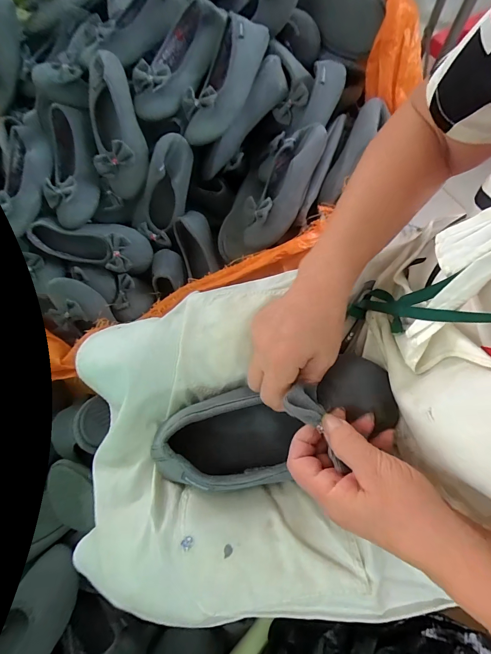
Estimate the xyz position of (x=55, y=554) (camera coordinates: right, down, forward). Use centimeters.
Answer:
(-30.3, 36.3, 52.9)

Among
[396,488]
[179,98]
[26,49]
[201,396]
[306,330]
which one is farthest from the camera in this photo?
[26,49]

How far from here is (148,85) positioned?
0.619 metres

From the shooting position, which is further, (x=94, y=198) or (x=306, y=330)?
(x=94, y=198)

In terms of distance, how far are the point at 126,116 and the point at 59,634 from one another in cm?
84.8

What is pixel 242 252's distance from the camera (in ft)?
2.115

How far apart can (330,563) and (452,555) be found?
11.8 centimetres

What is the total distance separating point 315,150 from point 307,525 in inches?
22.46

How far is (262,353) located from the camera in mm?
293

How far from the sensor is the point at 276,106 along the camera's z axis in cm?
63.7

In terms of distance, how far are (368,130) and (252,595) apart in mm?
713

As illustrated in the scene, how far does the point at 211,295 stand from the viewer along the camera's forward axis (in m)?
0.382

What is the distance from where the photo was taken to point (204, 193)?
702 mm

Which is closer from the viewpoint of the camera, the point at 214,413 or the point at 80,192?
the point at 214,413

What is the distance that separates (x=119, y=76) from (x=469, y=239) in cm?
68.4

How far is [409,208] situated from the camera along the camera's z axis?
0.312m

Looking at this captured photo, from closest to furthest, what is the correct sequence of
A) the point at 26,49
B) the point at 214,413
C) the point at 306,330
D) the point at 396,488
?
the point at 396,488 → the point at 306,330 → the point at 214,413 → the point at 26,49

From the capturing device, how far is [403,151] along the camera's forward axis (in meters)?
0.301

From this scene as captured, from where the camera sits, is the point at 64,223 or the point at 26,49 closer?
the point at 64,223

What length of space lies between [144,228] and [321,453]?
0.577 metres

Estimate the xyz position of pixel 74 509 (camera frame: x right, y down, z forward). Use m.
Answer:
(-0.265, 0.283, 0.514)

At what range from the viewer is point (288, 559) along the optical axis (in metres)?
0.284

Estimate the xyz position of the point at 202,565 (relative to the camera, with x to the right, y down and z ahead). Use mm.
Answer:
(-36, 201, 279)
